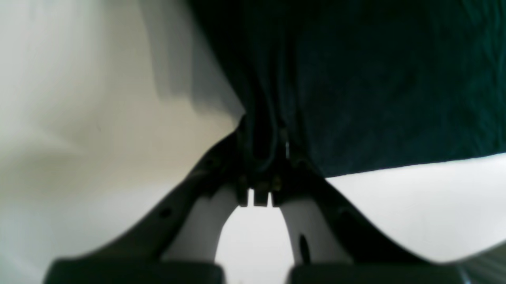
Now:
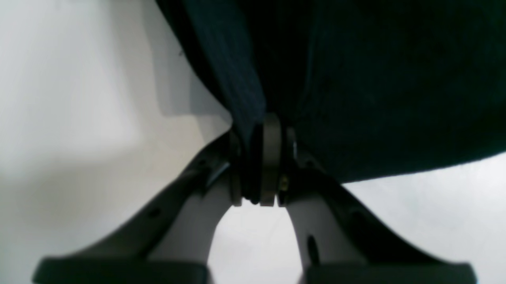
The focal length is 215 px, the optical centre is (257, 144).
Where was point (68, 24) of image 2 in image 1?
out of view
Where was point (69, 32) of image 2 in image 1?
out of view
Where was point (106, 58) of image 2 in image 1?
out of view
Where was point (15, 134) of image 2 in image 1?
out of view
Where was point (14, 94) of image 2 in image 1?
out of view
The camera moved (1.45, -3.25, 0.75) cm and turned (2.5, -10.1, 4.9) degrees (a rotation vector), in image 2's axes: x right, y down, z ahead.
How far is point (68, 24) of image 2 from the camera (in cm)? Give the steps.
In image 1: out of view, so can't triangulate
Depth by eye ~ 12.8 cm
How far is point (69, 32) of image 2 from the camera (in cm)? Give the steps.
In image 1: out of view, so can't triangulate
Depth by eye ~ 12.8 cm
